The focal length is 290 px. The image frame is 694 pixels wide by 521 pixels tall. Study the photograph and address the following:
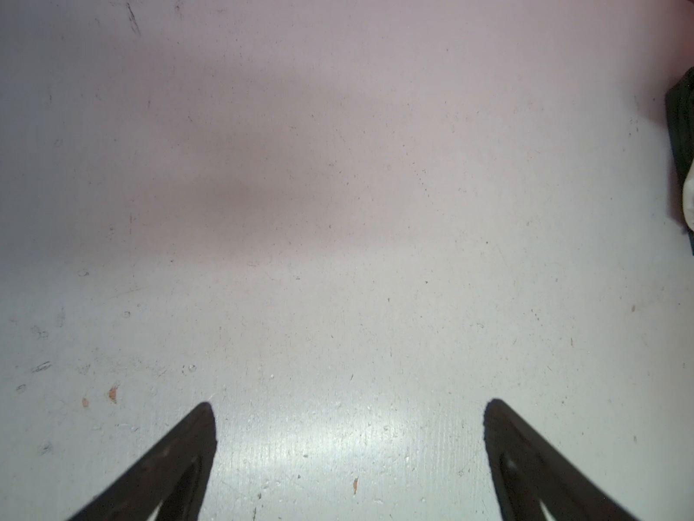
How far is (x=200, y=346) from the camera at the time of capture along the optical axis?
0.175 metres

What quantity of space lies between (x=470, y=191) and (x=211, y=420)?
0.241 m

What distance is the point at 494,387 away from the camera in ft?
0.843

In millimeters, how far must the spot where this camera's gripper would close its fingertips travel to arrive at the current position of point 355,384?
120

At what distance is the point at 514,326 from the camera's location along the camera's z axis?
10.49 inches

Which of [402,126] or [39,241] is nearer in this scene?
[39,241]

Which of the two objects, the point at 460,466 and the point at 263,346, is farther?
the point at 460,466

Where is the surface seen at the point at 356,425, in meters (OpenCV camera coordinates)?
(0.007, 0.110, 0.210)

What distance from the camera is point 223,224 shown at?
0.591 feet

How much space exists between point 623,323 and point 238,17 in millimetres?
453

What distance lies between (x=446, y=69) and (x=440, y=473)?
30.9 cm

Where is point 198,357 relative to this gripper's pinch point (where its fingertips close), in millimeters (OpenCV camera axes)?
(-88, 5, 80)

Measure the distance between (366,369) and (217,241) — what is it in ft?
0.431

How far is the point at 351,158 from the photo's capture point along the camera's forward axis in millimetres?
211

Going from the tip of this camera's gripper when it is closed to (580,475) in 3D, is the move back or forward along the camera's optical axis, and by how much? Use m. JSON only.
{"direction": "back", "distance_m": 0.029}

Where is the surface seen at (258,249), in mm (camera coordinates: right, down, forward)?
(-57, -7, 187)

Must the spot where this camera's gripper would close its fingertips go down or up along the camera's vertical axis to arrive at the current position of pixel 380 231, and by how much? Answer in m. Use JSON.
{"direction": "up", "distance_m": 0.070}

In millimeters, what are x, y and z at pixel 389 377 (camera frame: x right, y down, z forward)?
(32, 81, 220)

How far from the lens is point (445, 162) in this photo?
0.242 metres

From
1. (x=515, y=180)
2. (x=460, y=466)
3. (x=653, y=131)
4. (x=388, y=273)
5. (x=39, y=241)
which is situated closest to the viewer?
(x=39, y=241)

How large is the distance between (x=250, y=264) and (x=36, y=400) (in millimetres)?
122

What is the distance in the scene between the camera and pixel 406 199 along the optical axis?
0.746 feet

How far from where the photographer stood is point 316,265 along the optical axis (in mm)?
201

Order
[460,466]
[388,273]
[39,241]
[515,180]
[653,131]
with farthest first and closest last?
[653,131] → [515,180] → [460,466] → [388,273] → [39,241]

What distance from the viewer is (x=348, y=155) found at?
21.0cm

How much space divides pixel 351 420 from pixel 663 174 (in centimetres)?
46.3

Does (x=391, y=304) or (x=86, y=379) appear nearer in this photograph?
(x=86, y=379)
